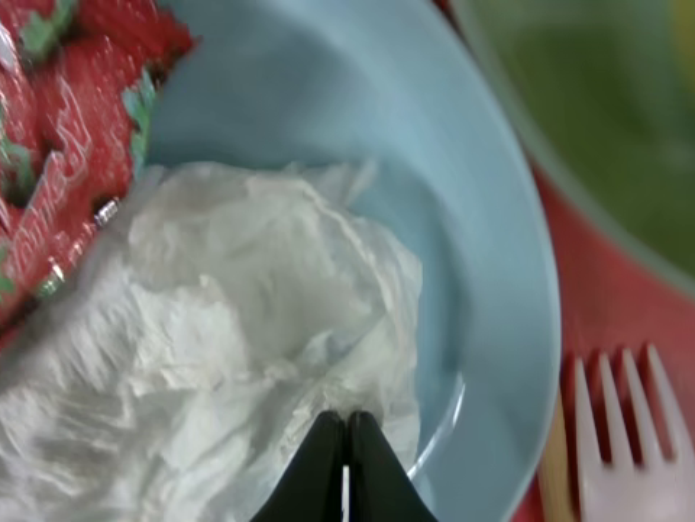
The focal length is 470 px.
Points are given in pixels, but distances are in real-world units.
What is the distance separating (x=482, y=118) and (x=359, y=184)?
0.026 m

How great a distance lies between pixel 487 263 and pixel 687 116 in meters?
0.044

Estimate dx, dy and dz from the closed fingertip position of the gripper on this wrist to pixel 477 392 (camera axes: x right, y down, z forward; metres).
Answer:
(0.030, -0.005, 0.011)

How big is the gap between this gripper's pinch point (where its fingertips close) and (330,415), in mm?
8

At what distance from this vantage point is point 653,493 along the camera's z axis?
109 millimetres

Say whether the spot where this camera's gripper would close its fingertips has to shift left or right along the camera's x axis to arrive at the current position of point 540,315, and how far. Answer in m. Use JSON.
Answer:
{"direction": "right", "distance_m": 0.040}

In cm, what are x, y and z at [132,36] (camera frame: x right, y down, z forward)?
(-3.2, -3.3, 6.9)

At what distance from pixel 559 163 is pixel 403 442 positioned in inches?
2.58

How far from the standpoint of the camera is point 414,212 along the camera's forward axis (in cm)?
9.5

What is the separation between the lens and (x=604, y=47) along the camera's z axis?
0.081 m

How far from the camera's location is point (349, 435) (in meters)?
0.085

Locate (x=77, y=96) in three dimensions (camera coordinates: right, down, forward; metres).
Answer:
(-0.041, -0.025, 0.071)

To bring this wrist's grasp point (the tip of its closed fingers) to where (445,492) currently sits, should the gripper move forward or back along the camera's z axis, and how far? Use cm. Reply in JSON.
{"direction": "forward", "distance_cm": 1.8}

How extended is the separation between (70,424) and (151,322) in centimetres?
2.6

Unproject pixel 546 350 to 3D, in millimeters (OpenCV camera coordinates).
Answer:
(41, 18, 97)

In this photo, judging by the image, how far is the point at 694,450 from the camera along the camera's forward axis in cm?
11.1

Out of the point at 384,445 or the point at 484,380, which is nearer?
the point at 384,445

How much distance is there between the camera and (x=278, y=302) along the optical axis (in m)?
0.092

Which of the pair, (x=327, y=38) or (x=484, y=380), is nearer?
(x=327, y=38)

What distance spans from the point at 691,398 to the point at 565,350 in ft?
0.106

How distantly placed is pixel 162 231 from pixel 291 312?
0.029 metres

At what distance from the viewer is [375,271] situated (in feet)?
0.302

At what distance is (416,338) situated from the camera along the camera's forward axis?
102 mm

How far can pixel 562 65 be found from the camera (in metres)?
0.083
